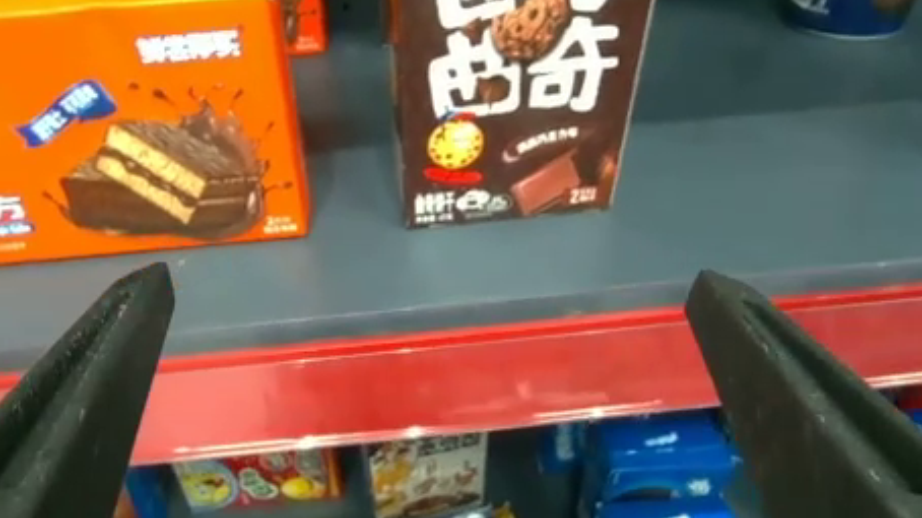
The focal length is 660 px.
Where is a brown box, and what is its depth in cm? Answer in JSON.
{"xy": [520, 31], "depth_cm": 23.2}
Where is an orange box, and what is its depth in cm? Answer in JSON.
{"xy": [45, 118], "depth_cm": 24.4}
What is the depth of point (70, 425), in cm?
8.6
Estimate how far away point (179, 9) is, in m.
0.217
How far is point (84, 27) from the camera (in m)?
0.221
